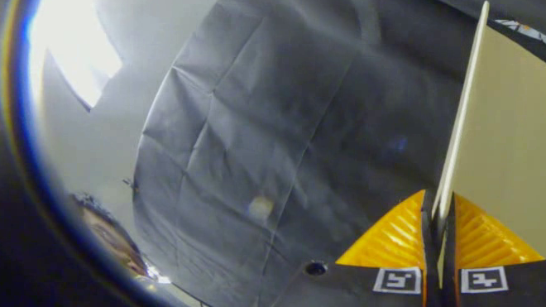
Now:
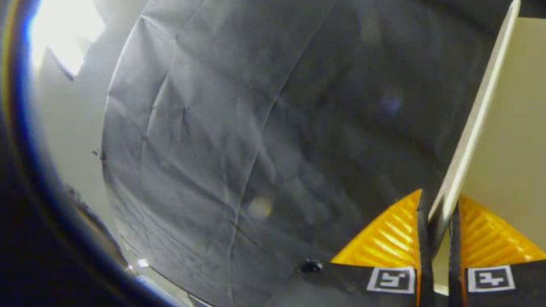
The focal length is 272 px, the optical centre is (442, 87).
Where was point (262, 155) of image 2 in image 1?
[296, 188]
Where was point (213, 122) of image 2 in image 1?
[253, 162]
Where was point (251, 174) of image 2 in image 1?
[286, 203]
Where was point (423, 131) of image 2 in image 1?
[425, 167]
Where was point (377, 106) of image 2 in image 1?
[388, 149]
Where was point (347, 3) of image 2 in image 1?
[359, 67]
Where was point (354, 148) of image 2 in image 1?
[371, 181]
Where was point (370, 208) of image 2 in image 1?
hidden
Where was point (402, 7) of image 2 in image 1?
[403, 69]
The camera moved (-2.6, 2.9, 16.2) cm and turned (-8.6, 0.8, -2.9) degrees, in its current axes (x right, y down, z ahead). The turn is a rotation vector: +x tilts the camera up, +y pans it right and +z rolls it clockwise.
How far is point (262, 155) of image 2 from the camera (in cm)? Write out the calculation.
Match in image 1: (296, 188)
Lens distortion: too large to triangulate
Depth ~ 43.9 cm
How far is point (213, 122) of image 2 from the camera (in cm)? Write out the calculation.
Match in image 1: (253, 162)
Lens distortion: too large to triangulate
Depth ~ 42.0 cm
